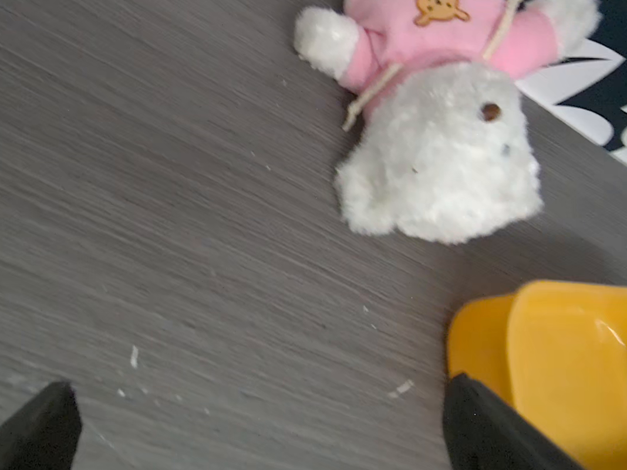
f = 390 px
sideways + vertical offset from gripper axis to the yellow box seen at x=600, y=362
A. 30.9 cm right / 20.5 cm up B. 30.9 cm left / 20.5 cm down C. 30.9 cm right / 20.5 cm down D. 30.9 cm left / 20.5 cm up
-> C. 30.9 cm right / 20.5 cm down
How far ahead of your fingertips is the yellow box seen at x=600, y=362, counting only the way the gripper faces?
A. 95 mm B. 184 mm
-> B. 184 mm
